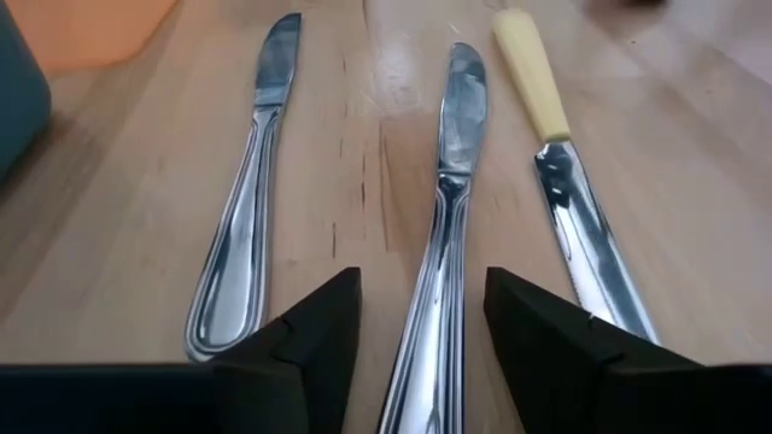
If I wanted my jaws lined up with the blade near (278, 60), how far would I slide sideways? Roughly is fine. Left: 6 cm
In the wrist-mounted camera's picture, how far above or below the tool's aim does the blade near (278, 60) appear? Roughly is fine. Up: 6 cm
Approach-axis distance from fingertips to the blade near (278, 60), please. Roughly is fine. ~9 cm
fingers to the silver table knife near (607, 293) how far
Roughly is fine. ~5 cm
